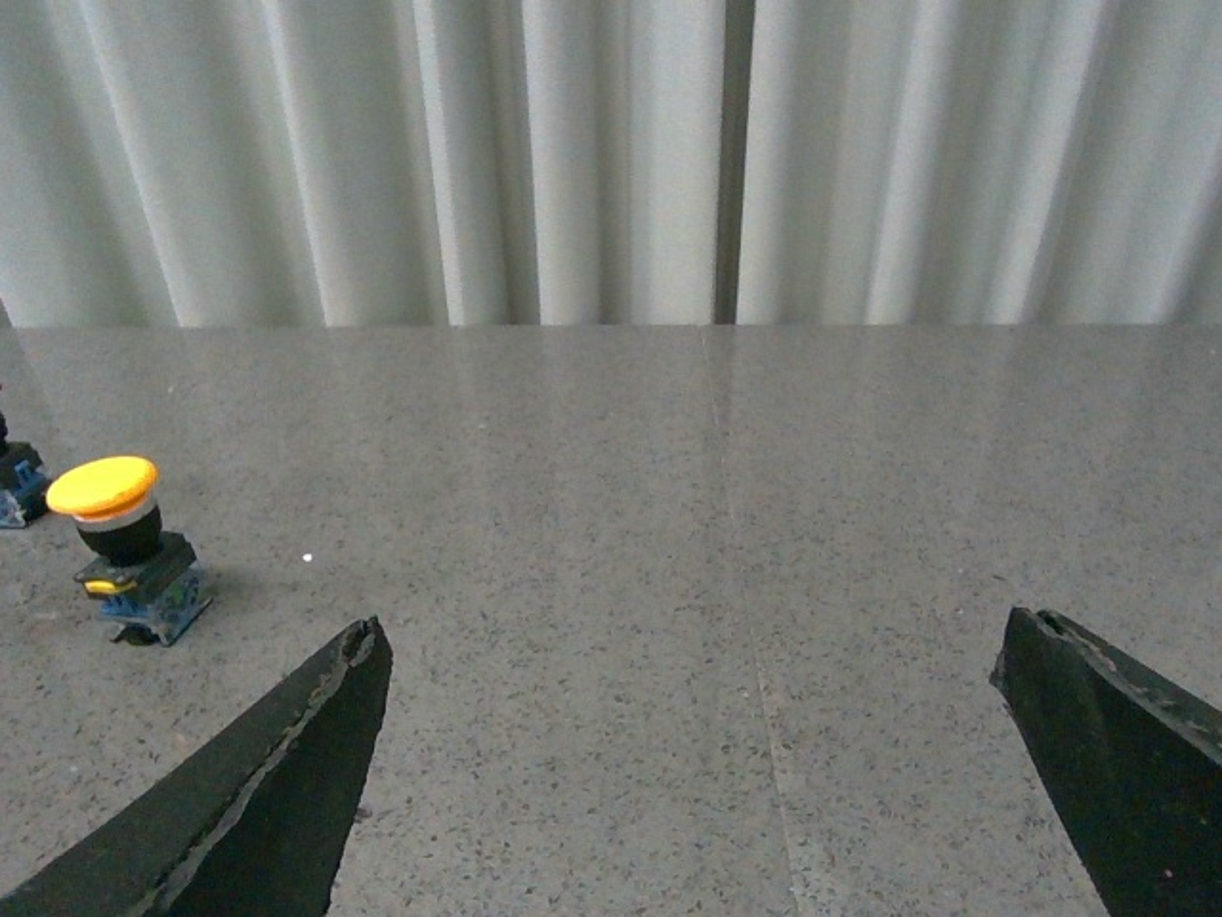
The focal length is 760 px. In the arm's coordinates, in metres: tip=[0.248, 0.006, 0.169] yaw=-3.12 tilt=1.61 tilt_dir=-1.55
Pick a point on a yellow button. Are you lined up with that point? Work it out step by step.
Yellow button: pixel (104, 488)
Going straight down, the gripper lands: below the picture
Gap right in the picture: about -0.214 m
Gap up in the picture: about 0.183 m
Picture right, in the arm's axes = (cos(yaw), sin(yaw)) = (cos(-3.12), sin(-3.12)) = (-1.000, -0.022)
Picture up, in the arm's axes = (-sin(yaw), cos(yaw)) = (0.022, -1.000)
Move = gap right * picture right + gap up * picture up = -0.214 * (-1.000, -0.022) + 0.183 * (0.022, -1.000) = (0.218, -0.178) m
Goal = tip + move = (0.248, 0.006) + (0.218, -0.178) = (0.466, -0.172) m
Distance to move = sqrt(0.218^2 + (-0.178)^2) = 0.281 m
Lined up (within 0.02 m)? 0.281 >= 0.02, so no
